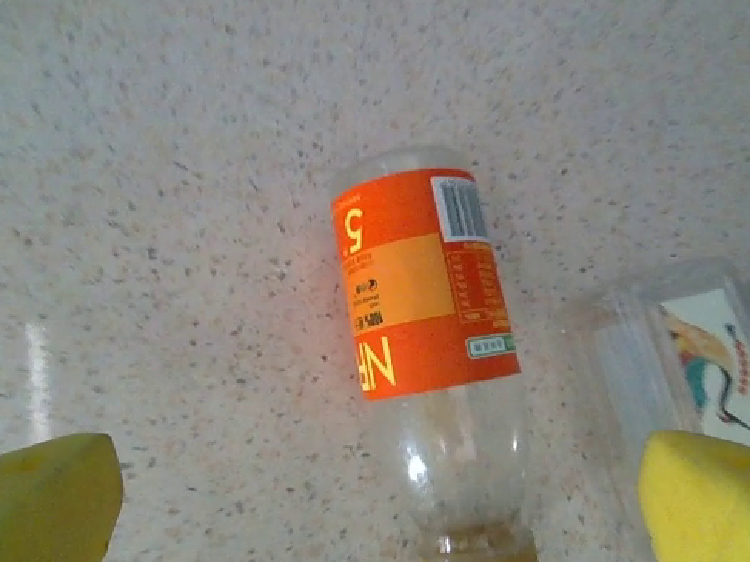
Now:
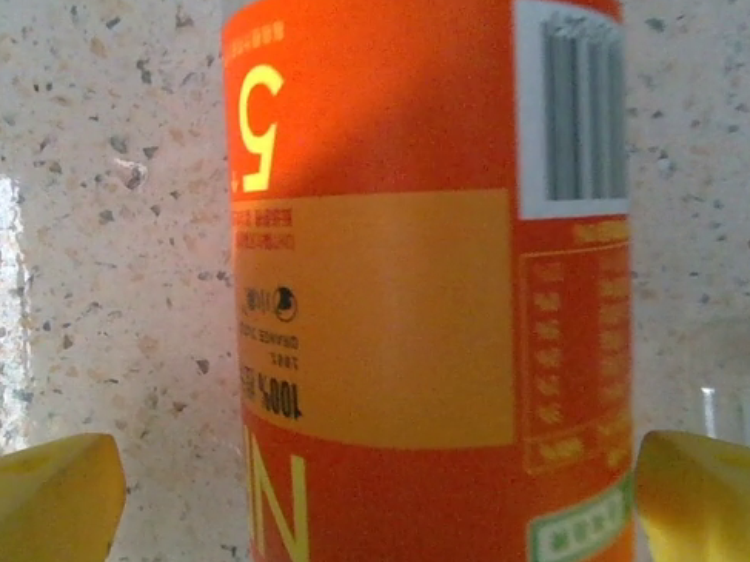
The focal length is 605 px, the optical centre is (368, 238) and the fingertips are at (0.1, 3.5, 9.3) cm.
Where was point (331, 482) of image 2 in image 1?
[397, 339]
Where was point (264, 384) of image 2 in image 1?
[367, 317]
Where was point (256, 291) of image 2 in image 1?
[360, 285]
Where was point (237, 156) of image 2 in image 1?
[347, 241]
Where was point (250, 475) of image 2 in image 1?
[364, 361]
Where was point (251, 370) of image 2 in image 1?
[361, 316]
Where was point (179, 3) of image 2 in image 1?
[293, 198]
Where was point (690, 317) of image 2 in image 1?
[557, 308]
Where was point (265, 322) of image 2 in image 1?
[365, 294]
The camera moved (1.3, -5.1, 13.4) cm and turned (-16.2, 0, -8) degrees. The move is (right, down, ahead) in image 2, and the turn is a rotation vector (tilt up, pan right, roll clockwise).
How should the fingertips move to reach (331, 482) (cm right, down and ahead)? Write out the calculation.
In image 1: (397, 339)
Lens distortion: small
Corrected for the turn = (397, 339) rotated by (16.2, 0, 8) degrees = (394, 170)
Shift in y = 170 - 482 = -312 px
Pixels from centre = 170 - 238 = -68 px
Depth = (focal length * move down - pixels from centre * move ahead) / shift = (605 * (-5.1) - (-68) * 13.4) / (-312) = (-3085.5 - (-911.2)) / (-312) = -2174.3 / (-312) = 7.0 cm
Right of the camera = (x - centre x) * depth / focal length = (331 - 368) * 7.0 / 605 = -0.4 cm
Down from the camera = (y - centre y) * depth / focal length = (482 - 238) * 7.0 / 605 = 2.8 cm
From the fingertips = (right, down, depth) - fingertips = (-0.4, 2.8, 7.0) - (0.1, 3.5, 9.3) = (-0.5, -0.7, -2.3) cm
Is that point where the fingertips would close? maybe
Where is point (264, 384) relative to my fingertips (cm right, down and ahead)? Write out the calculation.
In image 1: (367, 317)
Lens distortion: small
Corrected for the turn = (367, 317) rotated by (16.2, 0, 8) degrees = (368, 144)
Shift in y = 144 - 384 = -240 px
Pixels from centre = 144 - 238 = -94 px
Depth = (focal length * move down - pixels from centre * move ahead) / shift = (605 * (-5.1) - (-94) * 13.4) / (-240) = (-3085.5 - (-1259.6)) / (-240) = -1825.9 / (-240) = 7.6 cm
Right of the camera = (x - centre x) * depth / focal length = (264 - 368) * 7.6 / 605 = -1.3 cm
Down from the camera = (y - centre y) * depth / focal length = (384 - 238) * 7.6 / 605 = 1.8 cm
From the fingertips = (right, down, depth) - fingertips = (-1.3, 1.8, 7.6) - (0.1, 3.5, 9.3) = (-1.4, -1.7, -1.7) cm
Is that point where the fingertips would close? no
